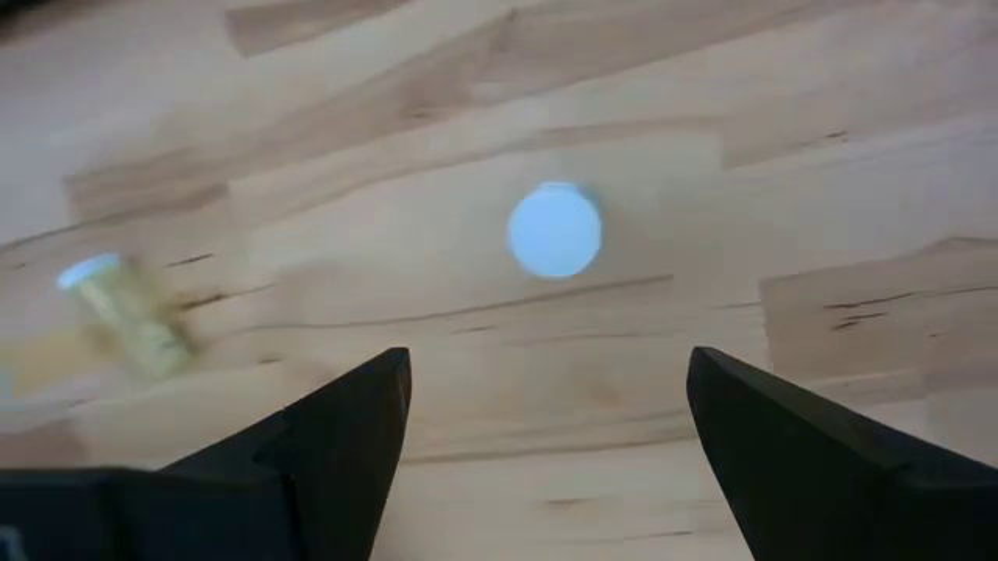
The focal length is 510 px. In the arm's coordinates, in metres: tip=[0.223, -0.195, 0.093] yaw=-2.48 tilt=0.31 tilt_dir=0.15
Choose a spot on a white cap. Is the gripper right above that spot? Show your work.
White cap: at (555, 220)
Where the gripper would land: (597, 278)
Error right in the image ≈ -0.006 m
Error up in the image ≈ 0.028 m
Image right, in the arm's axes = (cos(yaw), sin(yaw)) = (cos(-2.48), sin(-2.48)) = (-0.789, -0.614)
Image up, in the arm's axes = (-sin(yaw), cos(yaw)) = (0.614, -0.789)
Move = error right · image right + error up · image up = -0.006 · (-0.789, -0.614) + 0.028 · (0.614, -0.789) = (0.022, -0.018) m
Target = tip + move = (0.223, -0.195) + (0.022, -0.018) = (0.245, -0.213) m
Distance to move = √(0.022² + (-0.018)²) = 0.028 m
Lined up (within 0.02 m)? 0.028 ≥ 0.02, so no
